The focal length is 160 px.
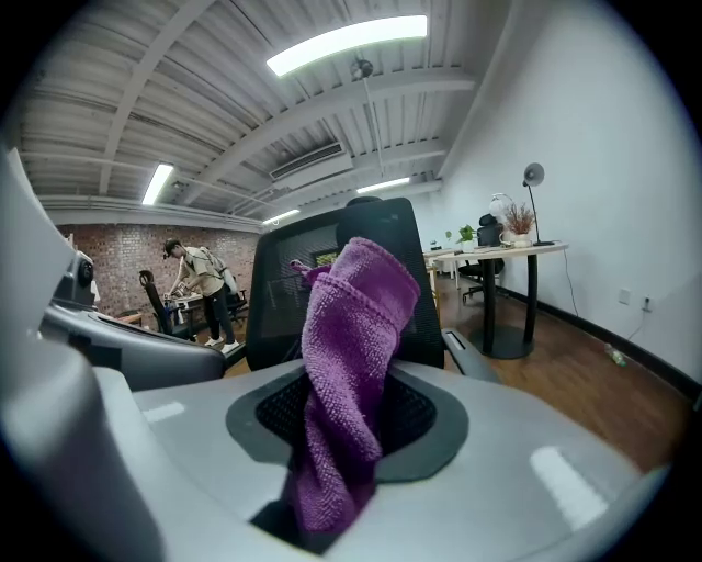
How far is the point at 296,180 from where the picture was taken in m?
2.943

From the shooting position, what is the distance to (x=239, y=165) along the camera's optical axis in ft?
7.738

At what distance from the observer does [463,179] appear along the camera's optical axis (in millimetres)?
2421

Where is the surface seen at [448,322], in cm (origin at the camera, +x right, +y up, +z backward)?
(109.2, -47.7, -159.9)

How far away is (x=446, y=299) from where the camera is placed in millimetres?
2357

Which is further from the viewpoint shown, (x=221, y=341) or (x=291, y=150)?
(x=291, y=150)

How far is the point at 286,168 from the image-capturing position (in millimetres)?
2558

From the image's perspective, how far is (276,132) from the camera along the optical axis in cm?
166.0

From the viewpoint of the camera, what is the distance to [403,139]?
100.39 inches

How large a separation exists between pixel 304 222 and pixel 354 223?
160mm

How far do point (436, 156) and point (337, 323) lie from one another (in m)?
4.535

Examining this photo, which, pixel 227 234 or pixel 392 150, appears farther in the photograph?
pixel 227 234

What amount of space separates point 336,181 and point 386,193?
4.460 feet

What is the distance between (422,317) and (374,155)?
365.3 cm

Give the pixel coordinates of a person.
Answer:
(197,285)

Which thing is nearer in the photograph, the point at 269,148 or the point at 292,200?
the point at 269,148

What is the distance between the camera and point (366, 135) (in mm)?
2377

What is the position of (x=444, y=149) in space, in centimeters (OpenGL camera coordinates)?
(190.9, 250.3, -247.9)
